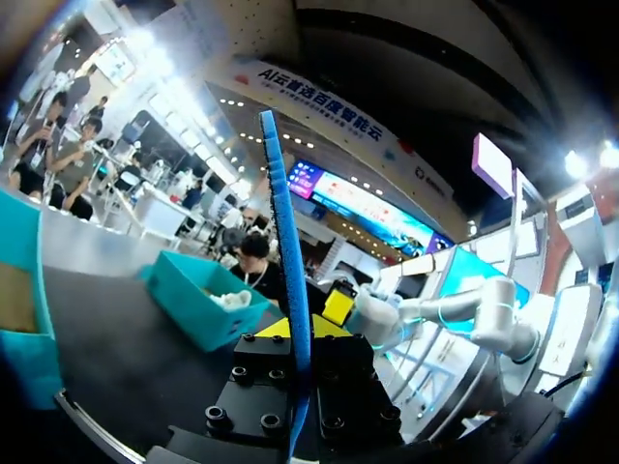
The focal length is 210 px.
| the spot at (324, 114) compared to the insole near (291, 280), nearer | the insole near (291, 280) |
| the spot at (144, 160) z distance from camera | 4.0 m |
| camera-to-spot at (334, 250) distance | 6.8 m |
| the spot at (386, 243) depth (from camera) | 6.2 m |
| the spot at (150, 161) depth estimate | 4.2 m |
| 3D distance between the spot at (386, 243) and the insole near (291, 280) | 6.6 m |
| camera depth of the spot at (429, 98) | 2.9 m |
| the spot at (248, 129) depth | 6.4 m |
